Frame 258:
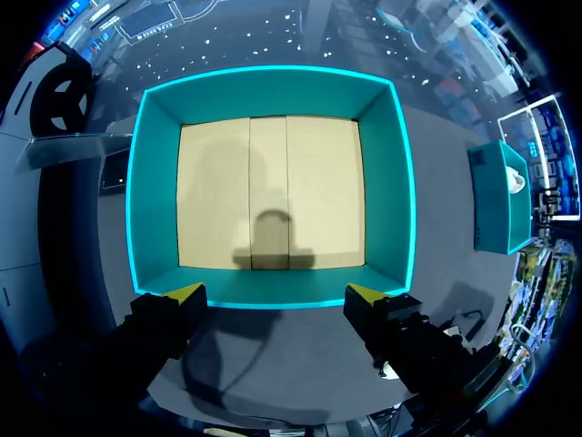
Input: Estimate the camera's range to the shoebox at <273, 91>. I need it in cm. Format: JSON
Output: {"result_cm": 24.5}
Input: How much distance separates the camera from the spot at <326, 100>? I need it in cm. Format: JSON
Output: {"result_cm": 27.1}
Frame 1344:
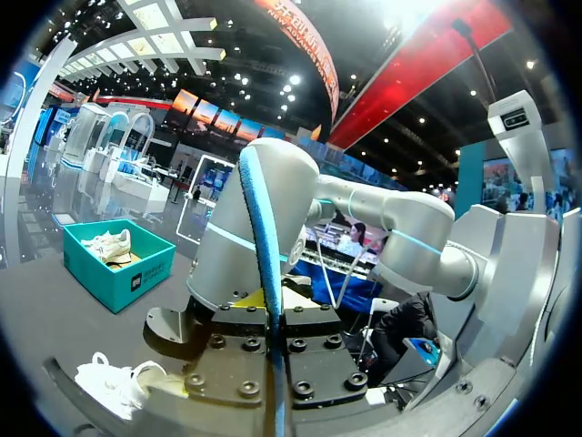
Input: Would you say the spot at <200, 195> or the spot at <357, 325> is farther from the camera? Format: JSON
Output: {"result": "spot at <200, 195>"}
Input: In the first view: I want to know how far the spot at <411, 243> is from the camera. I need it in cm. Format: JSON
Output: {"result_cm": 20.3}
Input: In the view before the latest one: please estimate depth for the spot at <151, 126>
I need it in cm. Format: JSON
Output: {"result_cm": 22.0}
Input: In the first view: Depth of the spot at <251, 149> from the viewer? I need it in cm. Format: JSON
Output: {"result_cm": 32.6}
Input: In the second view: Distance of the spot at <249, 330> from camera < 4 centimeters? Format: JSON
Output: {"result": false}
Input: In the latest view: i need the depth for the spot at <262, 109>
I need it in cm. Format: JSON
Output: {"result_cm": 601.8}
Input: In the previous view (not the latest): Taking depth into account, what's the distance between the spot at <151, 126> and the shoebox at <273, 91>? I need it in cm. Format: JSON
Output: {"result_cm": 19.6}
